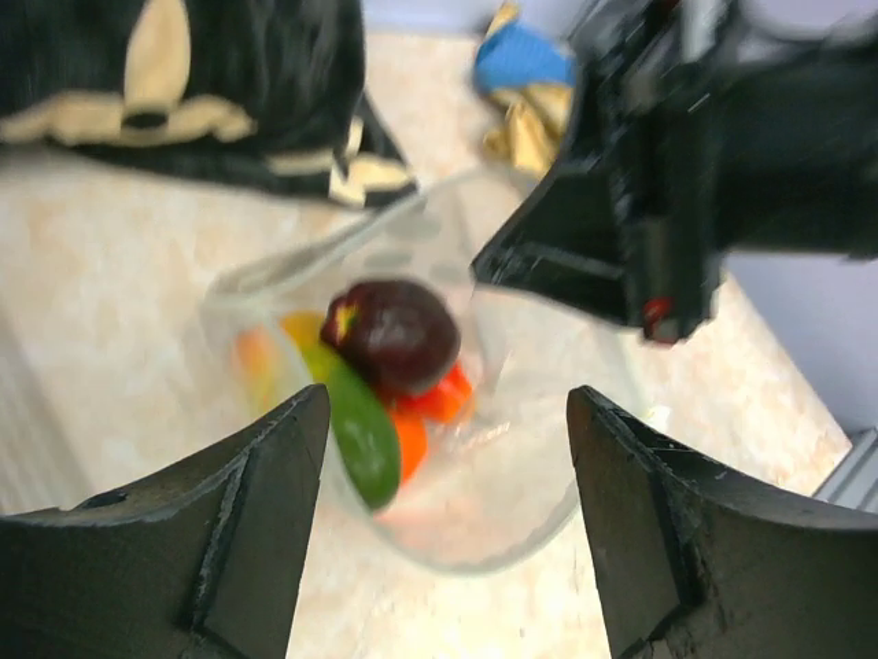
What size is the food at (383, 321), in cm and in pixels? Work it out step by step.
Physical size ≈ 7.6 cm
Edge pixels: (349, 289), (443, 377)
Apparent size = sqrt((443 - 349)^2 + (377 - 289)^2) = 129 px
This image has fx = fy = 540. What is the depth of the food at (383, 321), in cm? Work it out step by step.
Distance = focal length * physical size / apparent size = 540 * 7.6 / 129 = 31.8 cm
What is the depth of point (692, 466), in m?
0.090
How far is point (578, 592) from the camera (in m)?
0.408
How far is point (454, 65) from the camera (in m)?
0.671
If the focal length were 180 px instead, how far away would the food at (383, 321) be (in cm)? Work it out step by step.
Distance = focal length * physical size / apparent size = 180 * 7.6 / 129 = 10.6 cm
